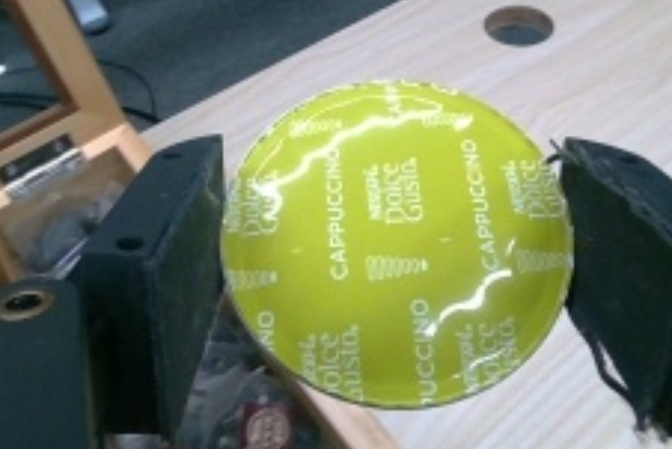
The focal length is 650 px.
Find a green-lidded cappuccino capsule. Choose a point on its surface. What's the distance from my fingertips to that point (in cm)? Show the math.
Where the fingertips would meet: pixel (394, 197), depth ≈ 11.4 cm
Green-lidded cappuccino capsule: pixel (396, 227), depth ≈ 8.3 cm
Ahead = object depth - fingertip depth = 8.3 - 11.4 = -3.1 cm
Right of the fingertips ≈ -0.2 cm
Down from the fingertips ≈ 0.2 cm
Distance = √(ahead² + right² + down²) = √((-3.1)² + (-0.2)² + 0.2²) = 3.1 cm
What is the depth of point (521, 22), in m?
0.482
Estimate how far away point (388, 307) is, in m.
0.078
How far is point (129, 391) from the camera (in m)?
0.072
